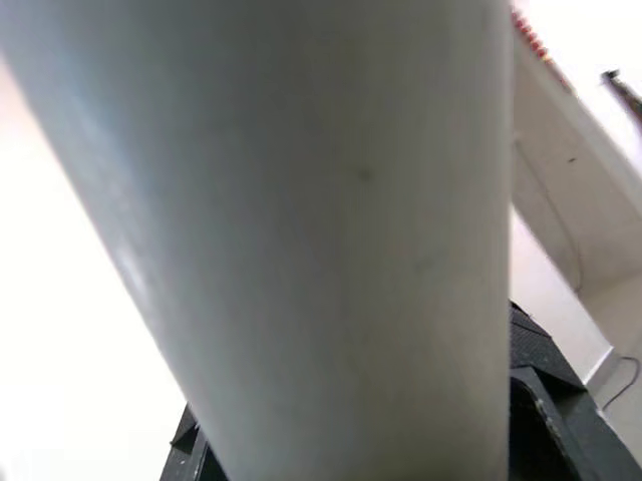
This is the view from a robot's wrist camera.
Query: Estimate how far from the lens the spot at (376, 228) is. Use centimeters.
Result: 4.9 centimeters
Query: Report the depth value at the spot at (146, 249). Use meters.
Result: 0.053 meters
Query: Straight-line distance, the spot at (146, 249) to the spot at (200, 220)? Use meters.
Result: 0.011 meters
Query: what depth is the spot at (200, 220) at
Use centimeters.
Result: 4.7 centimeters
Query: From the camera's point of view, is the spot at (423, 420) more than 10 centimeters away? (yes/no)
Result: no
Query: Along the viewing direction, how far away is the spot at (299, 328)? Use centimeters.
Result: 5.3 centimeters
